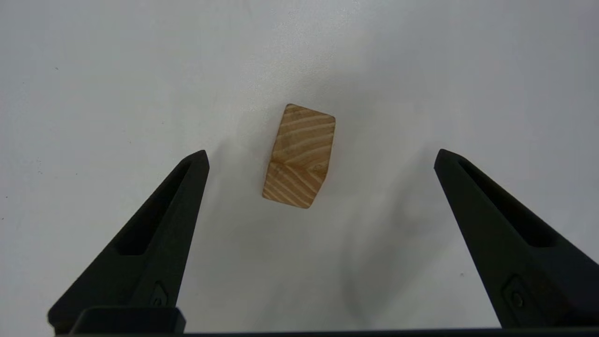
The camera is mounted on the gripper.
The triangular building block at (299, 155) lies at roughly 12.9 cm from the camera.
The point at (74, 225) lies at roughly 15.4 cm from the camera.
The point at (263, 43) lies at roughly 13.8 cm from the camera.
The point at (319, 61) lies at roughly 14.1 cm from the camera.
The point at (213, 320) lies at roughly 16.7 cm from the camera.
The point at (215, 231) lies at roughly 15.6 cm from the camera.
